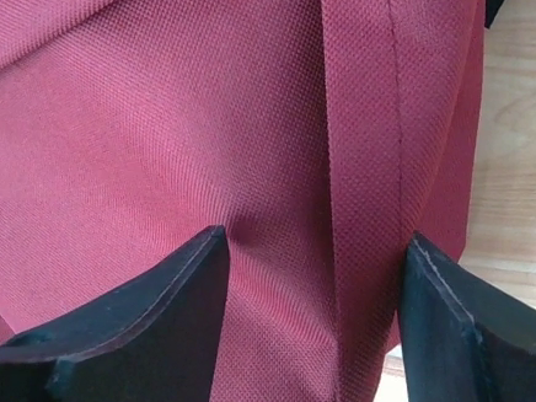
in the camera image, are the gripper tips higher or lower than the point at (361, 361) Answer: In the camera image, the gripper tips appear higher than the point at (361, 361).
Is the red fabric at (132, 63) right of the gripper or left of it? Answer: Left, that's it.
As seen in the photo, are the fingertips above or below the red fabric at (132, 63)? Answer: The fingertips appear below the red fabric at (132, 63) in the photo.
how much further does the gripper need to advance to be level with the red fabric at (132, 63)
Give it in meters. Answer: 0.035 m more.
